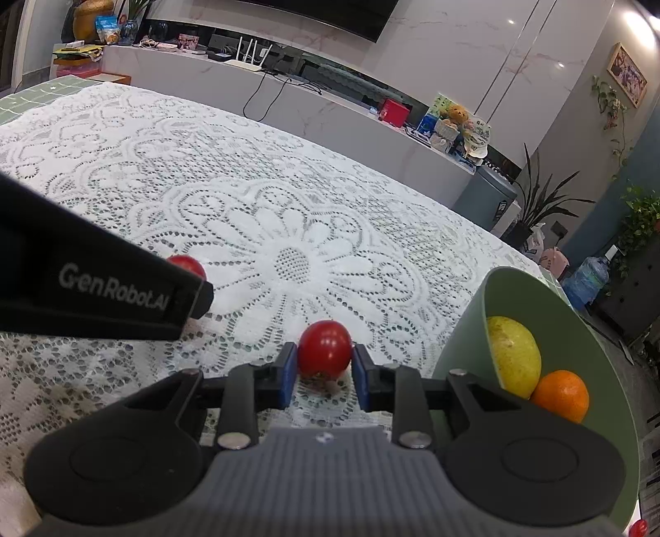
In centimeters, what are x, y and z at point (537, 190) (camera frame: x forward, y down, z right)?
(149.8, -53.0, 128.4)

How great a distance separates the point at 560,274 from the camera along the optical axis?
170.1cm

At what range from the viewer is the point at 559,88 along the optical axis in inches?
49.27

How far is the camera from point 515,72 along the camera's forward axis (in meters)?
1.286

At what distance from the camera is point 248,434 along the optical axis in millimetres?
59

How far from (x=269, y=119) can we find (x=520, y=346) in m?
1.632

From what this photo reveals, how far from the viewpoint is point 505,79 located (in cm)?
133.0

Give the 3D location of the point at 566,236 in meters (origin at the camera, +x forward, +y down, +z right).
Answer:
(1.888, -0.328, 1.919)

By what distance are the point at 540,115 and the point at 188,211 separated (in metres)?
2.131

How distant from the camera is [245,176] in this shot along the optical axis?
29.7cm

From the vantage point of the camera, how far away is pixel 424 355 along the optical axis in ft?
0.707

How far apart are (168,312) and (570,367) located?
0.292m

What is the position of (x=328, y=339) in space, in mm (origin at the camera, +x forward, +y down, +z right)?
(137, 27, 1)

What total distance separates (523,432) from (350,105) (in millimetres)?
1692

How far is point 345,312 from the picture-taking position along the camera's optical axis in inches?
8.55

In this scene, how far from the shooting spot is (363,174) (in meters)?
0.434

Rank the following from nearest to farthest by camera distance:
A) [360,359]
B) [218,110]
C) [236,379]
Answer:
[236,379]
[360,359]
[218,110]

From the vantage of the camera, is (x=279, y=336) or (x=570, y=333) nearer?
(x=279, y=336)

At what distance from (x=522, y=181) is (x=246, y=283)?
6.975 feet

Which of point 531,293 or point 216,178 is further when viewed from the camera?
point 216,178

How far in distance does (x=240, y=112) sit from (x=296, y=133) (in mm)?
332

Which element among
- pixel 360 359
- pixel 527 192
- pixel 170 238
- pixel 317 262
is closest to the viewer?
pixel 360 359

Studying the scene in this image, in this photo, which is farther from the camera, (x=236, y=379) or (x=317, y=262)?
(x=317, y=262)
